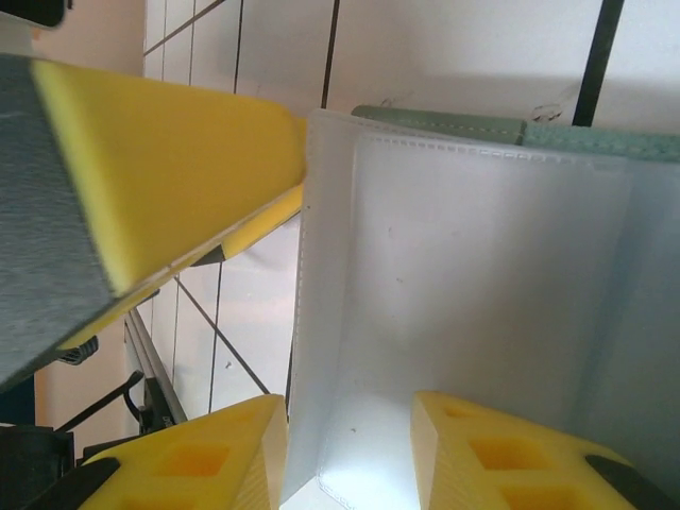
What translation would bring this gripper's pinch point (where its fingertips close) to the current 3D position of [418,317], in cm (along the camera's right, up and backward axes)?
(1.7, 2.0, -1.1)

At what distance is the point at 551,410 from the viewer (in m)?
0.082

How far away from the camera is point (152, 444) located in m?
0.068

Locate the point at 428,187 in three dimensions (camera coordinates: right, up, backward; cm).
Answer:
(2.1, 1.7, -9.8)

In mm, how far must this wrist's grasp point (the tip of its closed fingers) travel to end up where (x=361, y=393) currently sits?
31

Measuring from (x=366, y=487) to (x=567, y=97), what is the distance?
0.389 ft

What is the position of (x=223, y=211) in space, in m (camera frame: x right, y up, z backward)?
(-0.020, 0.008, -0.071)

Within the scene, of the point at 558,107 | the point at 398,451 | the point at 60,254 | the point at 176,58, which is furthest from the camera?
the point at 176,58

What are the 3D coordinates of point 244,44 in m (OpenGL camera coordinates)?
(-0.051, 0.116, -0.224)

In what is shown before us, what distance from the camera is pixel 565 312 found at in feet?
0.257

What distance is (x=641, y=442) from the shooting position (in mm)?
71

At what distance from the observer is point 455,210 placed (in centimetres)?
9.3

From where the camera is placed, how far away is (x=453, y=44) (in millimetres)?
108

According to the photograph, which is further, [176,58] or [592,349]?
[176,58]

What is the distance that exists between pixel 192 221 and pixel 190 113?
0.017 metres

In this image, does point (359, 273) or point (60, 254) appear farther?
point (359, 273)

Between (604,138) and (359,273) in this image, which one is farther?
(359,273)

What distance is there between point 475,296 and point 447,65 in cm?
6.2

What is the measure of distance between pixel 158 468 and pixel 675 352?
0.083 m

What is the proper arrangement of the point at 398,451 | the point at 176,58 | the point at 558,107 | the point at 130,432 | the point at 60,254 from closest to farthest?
the point at 60,254
the point at 558,107
the point at 398,451
the point at 176,58
the point at 130,432

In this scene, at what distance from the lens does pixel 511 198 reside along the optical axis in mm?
84

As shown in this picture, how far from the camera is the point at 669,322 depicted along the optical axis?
6.6 cm

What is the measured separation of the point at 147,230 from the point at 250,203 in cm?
1.8

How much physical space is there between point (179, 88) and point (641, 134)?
0.256ft

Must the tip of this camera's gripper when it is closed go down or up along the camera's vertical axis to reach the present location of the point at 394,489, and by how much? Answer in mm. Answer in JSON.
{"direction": "down", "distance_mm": 31}

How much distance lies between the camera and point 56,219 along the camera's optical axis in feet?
0.201

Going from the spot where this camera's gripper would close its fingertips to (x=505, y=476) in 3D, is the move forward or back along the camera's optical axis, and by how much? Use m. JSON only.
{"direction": "back", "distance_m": 0.035}
